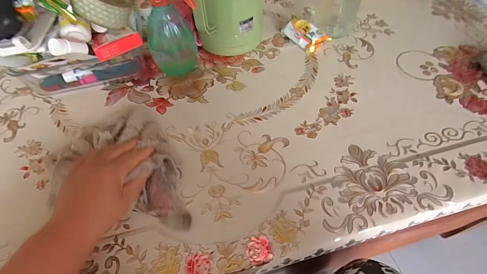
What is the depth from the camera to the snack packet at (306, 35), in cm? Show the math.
Opposite edges: (281, 30), (331, 39)
Physical size across the line of sight ≈ 10.4 cm
Size in pixels = √((331 - 281)² + (39 - 30)²) = 51 px
Focal length ≈ 260 px
Distance from the camera = focal length · physical size / size in pixels = 260 · 10.4 / 51 = 53.0 cm
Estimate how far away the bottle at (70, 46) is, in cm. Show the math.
Opposite edges: (47, 46), (88, 47)
Physical size across the line of sight ≈ 6.0 cm
Size in pixels = √((88 - 47)² + (47 - 46)²) = 41 px
Distance from the camera = focal length · physical size / size in pixels = 260 · 6.0 / 41 = 38.0 cm
